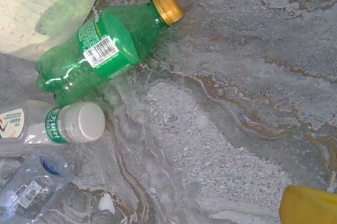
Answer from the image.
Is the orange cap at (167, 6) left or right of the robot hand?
Right
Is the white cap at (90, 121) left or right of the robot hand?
Left
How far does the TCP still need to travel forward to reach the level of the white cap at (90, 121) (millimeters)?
173 millimeters
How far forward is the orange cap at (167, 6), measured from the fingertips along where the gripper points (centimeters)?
19 centimeters
